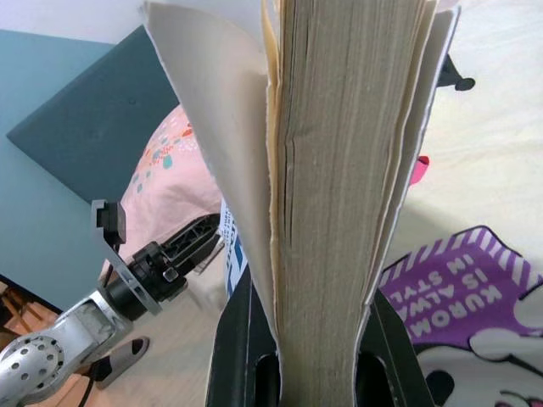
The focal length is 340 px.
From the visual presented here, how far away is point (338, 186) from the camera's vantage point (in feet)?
0.20

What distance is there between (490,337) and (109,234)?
31.9cm

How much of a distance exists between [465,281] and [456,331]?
3.2 centimetres

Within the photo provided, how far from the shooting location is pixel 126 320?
1.085 feet

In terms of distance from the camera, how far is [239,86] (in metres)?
0.08

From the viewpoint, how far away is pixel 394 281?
23.5 centimetres

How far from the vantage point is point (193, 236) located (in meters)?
0.33

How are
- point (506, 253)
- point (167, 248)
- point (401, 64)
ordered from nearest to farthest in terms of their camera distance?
point (401, 64)
point (506, 253)
point (167, 248)

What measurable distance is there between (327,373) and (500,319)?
0.16 meters

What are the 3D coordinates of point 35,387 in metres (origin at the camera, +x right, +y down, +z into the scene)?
(-0.201, 0.159, 0.290)

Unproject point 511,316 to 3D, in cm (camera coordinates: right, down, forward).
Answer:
(12.5, 6.1, 17.9)

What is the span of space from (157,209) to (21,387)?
0.48 m

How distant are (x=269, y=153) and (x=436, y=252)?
0.20 metres

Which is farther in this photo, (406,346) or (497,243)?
(497,243)

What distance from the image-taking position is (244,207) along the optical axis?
0.07 metres

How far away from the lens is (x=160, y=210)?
2.399 ft

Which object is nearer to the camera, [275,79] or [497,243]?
[275,79]

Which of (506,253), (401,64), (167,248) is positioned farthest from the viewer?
(167,248)

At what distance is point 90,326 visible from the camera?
0.32 metres

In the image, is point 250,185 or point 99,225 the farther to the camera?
point 99,225

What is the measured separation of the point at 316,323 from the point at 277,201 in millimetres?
24

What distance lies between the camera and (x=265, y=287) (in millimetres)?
65

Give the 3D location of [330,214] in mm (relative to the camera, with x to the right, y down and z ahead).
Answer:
(10, 3, 62)
